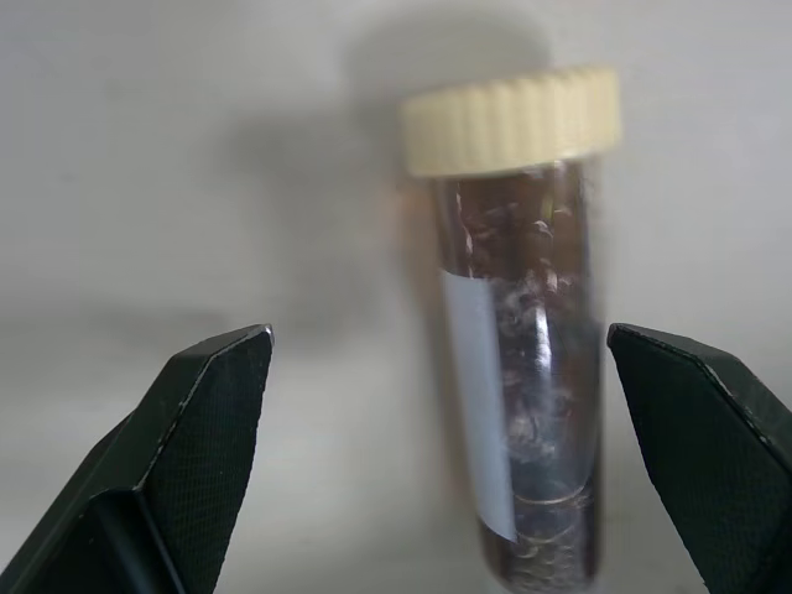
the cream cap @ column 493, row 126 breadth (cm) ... 1.4
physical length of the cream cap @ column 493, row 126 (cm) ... 3.8
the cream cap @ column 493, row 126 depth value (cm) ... 8.0
